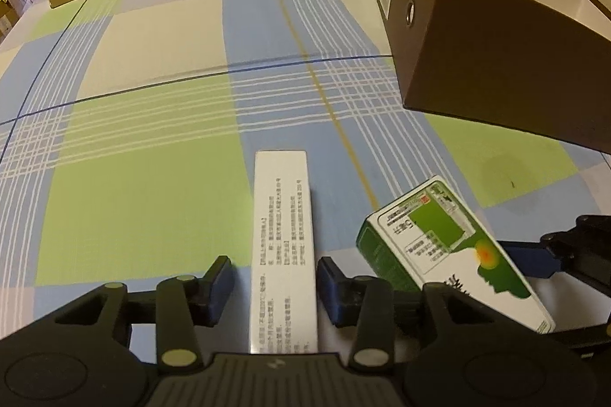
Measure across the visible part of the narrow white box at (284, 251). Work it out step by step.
Real size ≈ 2.6 cm
Opposite edges: (252, 252), (314, 251)
Size in the image = sqrt((314 - 252)^2 + (252 - 251)^2) = 62 px
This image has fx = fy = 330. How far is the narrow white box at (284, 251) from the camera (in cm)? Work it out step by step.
Depth = focal length * real size / size in the image = 330 * 2.6 / 62 = 13.8 cm
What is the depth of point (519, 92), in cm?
20.5
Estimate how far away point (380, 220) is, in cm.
15.5
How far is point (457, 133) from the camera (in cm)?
23.3
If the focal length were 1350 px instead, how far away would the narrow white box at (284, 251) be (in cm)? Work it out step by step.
Depth = focal length * real size / size in the image = 1350 * 2.6 / 62 = 56.6 cm
